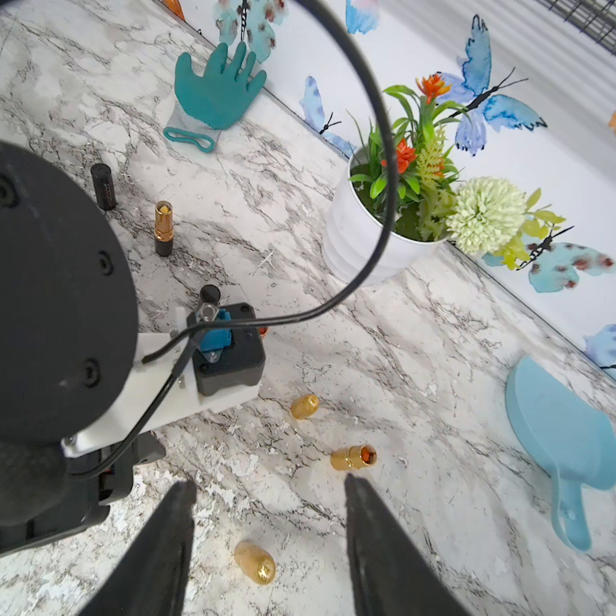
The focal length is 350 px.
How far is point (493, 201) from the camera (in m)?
0.29
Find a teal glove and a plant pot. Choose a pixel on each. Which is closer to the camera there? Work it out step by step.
Teal glove: pixel (215, 97), depth ≈ 49.8 cm
Plant pot: pixel (352, 232), depth ≈ 35.1 cm
Depths: 35.1 < 49.8
Closer to the camera: plant pot
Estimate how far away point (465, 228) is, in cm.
30.5
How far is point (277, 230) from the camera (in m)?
0.44
